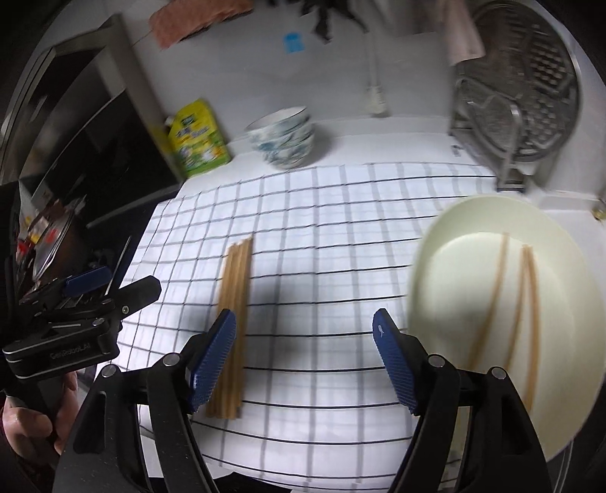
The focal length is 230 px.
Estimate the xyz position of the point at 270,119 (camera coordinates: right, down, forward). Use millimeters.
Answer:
(-68, -281, 409)

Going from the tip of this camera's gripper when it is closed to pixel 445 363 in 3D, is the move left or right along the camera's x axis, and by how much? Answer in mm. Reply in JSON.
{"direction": "right", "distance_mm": 51}

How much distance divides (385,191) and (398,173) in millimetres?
39

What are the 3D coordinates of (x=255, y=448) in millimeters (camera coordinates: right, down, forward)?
(-50, 193, 175)

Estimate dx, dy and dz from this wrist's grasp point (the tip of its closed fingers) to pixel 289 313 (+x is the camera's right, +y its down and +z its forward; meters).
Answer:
(-0.018, 0.026, 0.132)

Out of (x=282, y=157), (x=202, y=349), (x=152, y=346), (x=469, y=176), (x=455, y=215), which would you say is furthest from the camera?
(x=282, y=157)

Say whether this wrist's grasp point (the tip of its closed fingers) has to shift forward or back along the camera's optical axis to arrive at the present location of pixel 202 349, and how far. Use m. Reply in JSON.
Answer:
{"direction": "back", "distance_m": 0.050}

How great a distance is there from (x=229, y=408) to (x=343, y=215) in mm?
290

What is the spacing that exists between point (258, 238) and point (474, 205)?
0.291 m

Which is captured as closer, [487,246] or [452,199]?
[487,246]

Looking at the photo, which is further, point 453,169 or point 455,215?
point 453,169

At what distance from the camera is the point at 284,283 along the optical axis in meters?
0.285

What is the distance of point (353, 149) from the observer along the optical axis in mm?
433

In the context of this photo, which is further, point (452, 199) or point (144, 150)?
point (144, 150)

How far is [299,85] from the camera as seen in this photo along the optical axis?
384mm

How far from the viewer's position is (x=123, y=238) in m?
0.451

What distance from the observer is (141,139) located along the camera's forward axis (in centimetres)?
38.1

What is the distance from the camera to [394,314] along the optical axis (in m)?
0.235

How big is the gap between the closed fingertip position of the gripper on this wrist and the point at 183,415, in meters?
0.088

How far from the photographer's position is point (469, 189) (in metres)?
0.302

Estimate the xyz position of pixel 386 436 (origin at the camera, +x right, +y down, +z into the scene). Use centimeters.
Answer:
(7.7, 16.7, 16.2)

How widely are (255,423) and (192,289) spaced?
0.205m

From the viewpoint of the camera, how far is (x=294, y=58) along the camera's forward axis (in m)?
0.332

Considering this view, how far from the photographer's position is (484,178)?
284mm

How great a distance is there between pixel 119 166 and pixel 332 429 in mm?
692

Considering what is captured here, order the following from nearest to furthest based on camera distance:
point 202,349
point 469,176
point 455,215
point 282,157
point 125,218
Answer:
point 202,349 < point 455,215 < point 469,176 < point 282,157 < point 125,218

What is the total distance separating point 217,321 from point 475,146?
20.57 inches
